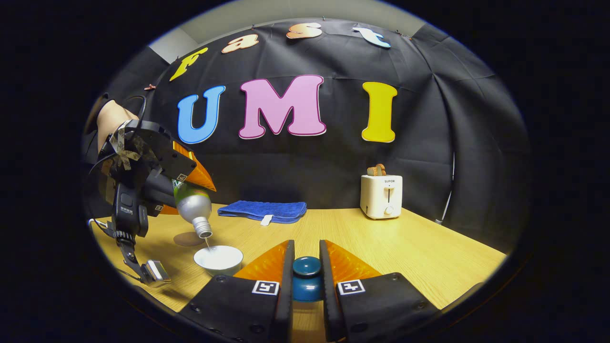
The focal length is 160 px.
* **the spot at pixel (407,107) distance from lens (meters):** 0.540
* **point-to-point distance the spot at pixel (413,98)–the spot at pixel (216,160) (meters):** 1.061
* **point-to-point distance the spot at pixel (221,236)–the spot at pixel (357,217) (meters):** 0.483
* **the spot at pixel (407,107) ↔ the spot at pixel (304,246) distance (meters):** 0.771
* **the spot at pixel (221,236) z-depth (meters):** 0.356
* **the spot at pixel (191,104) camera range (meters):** 0.614
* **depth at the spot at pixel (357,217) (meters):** 0.552
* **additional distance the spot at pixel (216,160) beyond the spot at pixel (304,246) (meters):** 0.355
